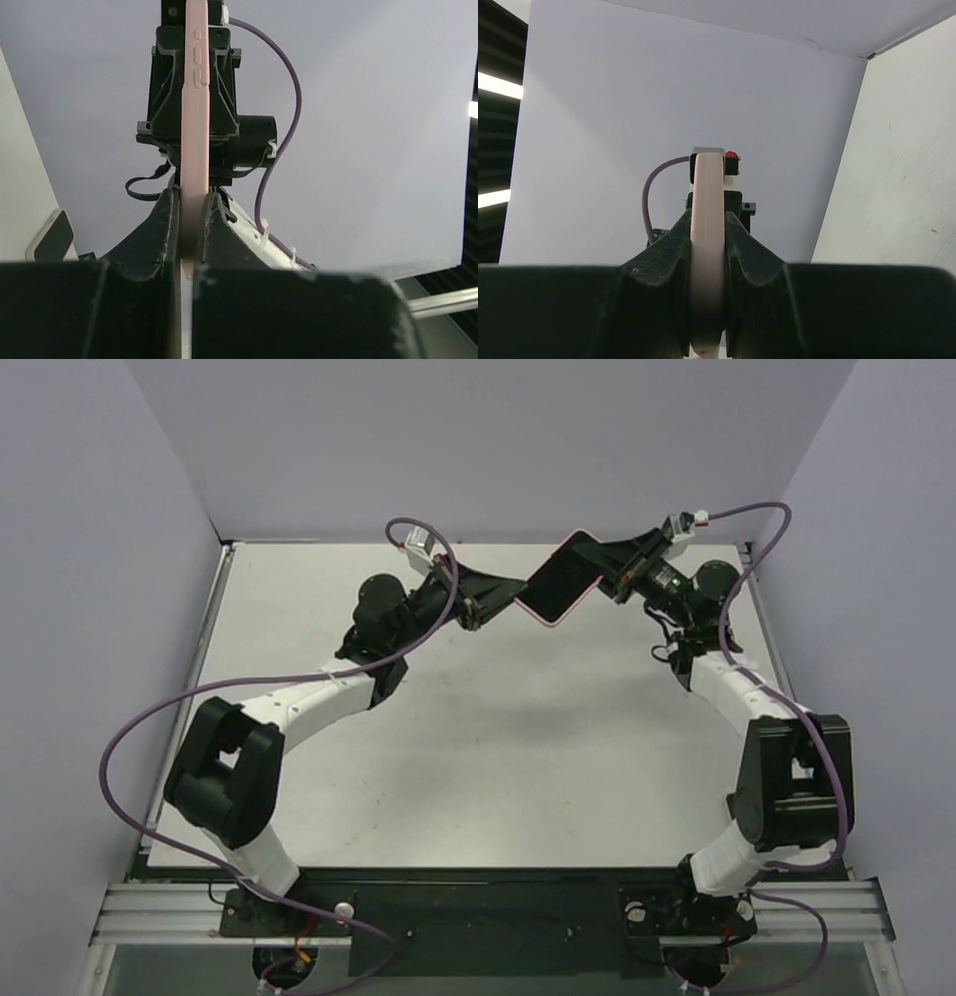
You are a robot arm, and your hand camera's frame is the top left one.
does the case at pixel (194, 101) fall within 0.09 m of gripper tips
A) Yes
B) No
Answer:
A
